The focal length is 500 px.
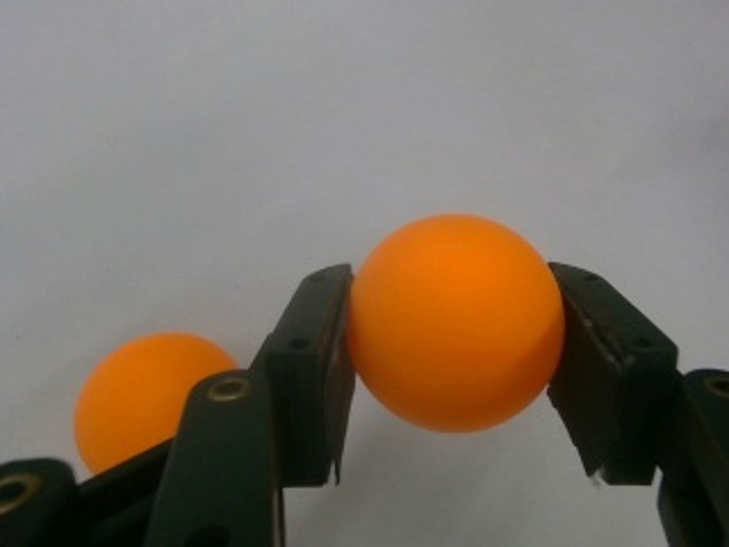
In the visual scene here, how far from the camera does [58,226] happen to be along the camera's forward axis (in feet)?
0.556

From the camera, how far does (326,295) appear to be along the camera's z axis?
0.088 metres

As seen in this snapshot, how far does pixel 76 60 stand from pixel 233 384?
0.632ft

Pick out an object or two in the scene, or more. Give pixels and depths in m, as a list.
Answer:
- orange ball (456, 320): 0.065 m

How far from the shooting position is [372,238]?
0.188 m

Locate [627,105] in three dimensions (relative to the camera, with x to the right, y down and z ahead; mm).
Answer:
(143, -91, 258)

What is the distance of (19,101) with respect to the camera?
0.190m

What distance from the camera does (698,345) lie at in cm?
18.9

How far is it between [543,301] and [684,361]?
15.1 cm

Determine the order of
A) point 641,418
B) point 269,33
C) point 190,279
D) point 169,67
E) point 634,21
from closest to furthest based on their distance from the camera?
point 641,418, point 190,279, point 169,67, point 269,33, point 634,21

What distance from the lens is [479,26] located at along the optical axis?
26.8 centimetres

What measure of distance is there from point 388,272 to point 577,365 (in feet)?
0.114

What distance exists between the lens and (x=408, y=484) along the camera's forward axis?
0.483ft

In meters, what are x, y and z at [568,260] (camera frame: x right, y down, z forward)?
(0.085, -0.005, 0.199)

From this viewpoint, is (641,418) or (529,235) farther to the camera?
(529,235)

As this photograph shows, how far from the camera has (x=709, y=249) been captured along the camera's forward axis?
216 millimetres

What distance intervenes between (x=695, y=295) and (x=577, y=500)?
0.359ft

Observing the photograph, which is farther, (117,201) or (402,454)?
(117,201)
